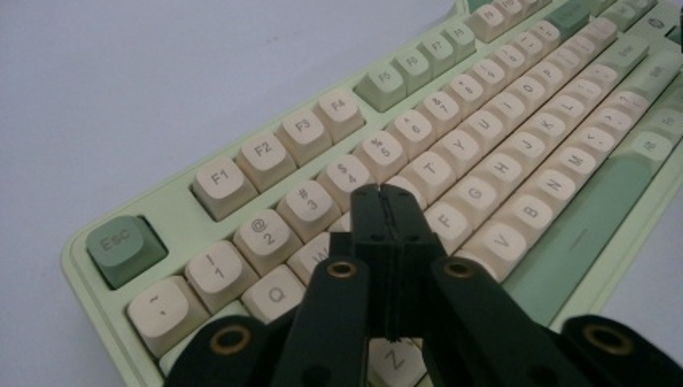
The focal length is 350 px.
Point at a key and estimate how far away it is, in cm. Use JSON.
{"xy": [166, 313], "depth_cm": 10.2}
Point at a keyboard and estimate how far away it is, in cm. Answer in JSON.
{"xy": [513, 116], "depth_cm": 16.0}
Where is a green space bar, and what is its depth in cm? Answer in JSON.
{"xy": [542, 282], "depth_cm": 11.9}
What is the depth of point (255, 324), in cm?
6.0
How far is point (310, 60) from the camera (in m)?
0.23
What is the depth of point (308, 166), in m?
0.14
